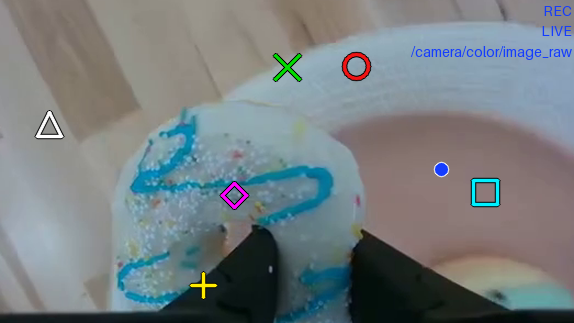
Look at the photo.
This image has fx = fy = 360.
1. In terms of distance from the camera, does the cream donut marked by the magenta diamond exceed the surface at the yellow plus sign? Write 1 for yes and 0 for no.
1
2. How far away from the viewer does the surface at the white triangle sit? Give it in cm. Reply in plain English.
The depth of the surface at the white triangle is 20.4cm.
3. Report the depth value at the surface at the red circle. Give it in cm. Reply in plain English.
The range from the camera to the surface at the red circle is 18.0cm.
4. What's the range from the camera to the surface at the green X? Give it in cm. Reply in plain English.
Along the camera's viewing axis, the surface at the green X is 18.4cm out.
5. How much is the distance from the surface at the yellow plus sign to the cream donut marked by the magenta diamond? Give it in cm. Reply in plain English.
The surface at the yellow plus sign and the cream donut marked by the magenta diamond are 2.7cm apart.
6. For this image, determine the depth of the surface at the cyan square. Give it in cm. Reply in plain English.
The surface at the cyan square has a depth from the camera of 17.7cm.
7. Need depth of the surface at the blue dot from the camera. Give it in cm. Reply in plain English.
The camera sees the surface at the blue dot at a depth of 17.8cm.
